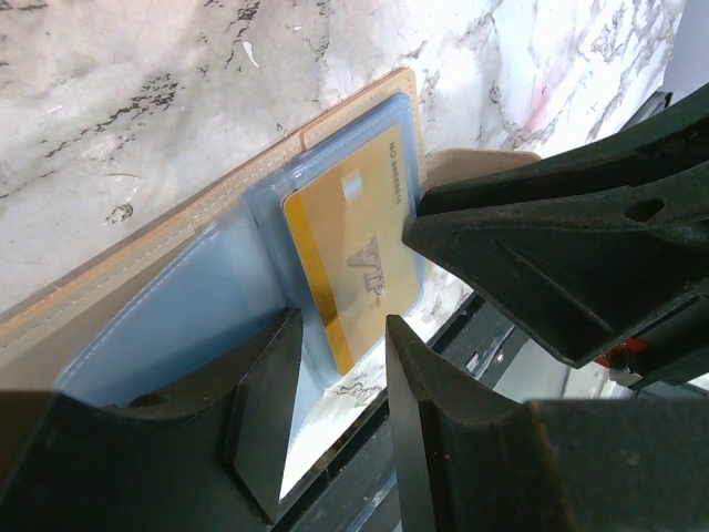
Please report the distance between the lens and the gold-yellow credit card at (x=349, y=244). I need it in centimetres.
15.0cm
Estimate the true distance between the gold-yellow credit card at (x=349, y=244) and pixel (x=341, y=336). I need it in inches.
1.5in
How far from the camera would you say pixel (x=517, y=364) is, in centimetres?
44.8cm
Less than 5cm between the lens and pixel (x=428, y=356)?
no
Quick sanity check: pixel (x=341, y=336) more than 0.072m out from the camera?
yes
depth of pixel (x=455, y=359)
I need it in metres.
0.310m
